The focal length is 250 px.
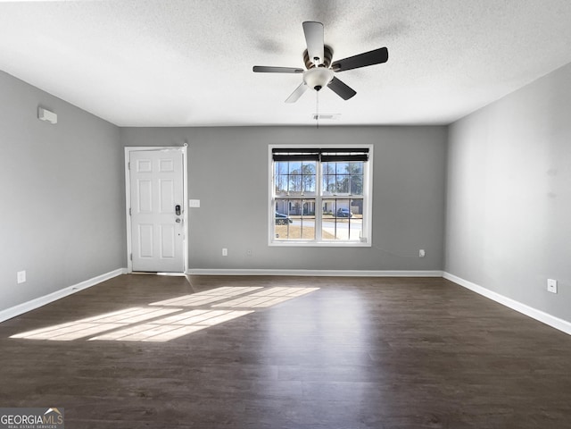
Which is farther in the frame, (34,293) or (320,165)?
(320,165)

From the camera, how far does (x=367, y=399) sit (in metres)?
1.56

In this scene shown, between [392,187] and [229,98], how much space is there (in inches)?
114

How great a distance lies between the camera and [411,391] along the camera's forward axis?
1634mm

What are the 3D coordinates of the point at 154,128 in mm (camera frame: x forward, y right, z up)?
(4363, -2252, 1483)

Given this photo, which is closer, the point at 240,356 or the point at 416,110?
the point at 240,356

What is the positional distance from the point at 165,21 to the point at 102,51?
785mm

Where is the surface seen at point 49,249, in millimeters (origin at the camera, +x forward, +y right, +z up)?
(3080, -2870, -429)

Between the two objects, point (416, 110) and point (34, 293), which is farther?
point (416, 110)

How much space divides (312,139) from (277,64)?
1954 millimetres

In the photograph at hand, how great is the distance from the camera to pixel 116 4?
5.58 ft

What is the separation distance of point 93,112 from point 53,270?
7.43ft

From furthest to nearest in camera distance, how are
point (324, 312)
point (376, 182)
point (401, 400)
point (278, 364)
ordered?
point (376, 182), point (324, 312), point (278, 364), point (401, 400)

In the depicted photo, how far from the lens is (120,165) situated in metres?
4.38

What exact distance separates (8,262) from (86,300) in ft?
2.88

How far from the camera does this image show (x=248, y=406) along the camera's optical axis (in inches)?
59.2

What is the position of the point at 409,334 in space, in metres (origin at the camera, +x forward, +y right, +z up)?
(2.35, 1.15, -1.11)

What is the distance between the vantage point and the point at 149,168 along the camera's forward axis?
439 cm

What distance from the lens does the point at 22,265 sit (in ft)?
9.07

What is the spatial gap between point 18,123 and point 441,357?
15.2 feet

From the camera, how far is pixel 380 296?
3348 millimetres

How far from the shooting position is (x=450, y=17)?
1.80 m

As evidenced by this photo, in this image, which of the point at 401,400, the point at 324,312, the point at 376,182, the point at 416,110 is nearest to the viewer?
the point at 401,400
